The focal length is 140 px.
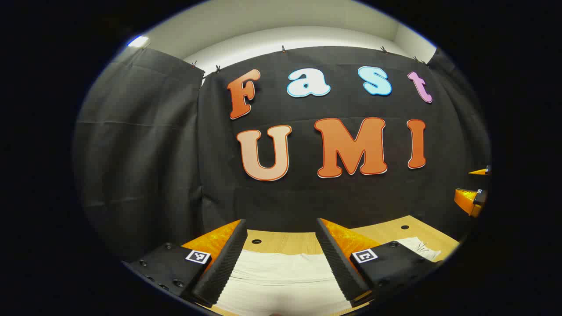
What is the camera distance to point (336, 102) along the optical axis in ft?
2.086

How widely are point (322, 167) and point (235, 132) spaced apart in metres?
0.570

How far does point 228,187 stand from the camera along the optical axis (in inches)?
32.94

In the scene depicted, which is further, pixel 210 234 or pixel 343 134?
pixel 343 134

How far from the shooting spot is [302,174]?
714 mm

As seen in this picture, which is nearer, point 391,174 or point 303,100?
point 391,174

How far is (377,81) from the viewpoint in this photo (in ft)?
1.748

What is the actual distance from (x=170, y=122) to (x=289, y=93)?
0.799 metres

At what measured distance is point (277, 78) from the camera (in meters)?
0.744

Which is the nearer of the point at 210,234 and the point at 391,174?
the point at 210,234

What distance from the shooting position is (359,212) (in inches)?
24.78

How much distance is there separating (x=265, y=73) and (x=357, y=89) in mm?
595

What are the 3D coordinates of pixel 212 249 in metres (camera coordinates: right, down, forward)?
(-0.053, 0.080, 0.079)

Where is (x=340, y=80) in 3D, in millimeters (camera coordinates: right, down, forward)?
(340, -504, 623)

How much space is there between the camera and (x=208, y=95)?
867mm

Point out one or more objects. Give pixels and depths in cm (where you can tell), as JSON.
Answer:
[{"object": "trousers", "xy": [281, 276]}, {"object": "worktop", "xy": [285, 241], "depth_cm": 67.8}]

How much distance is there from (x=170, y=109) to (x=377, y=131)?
1.264 meters

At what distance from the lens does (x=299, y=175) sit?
2.355ft
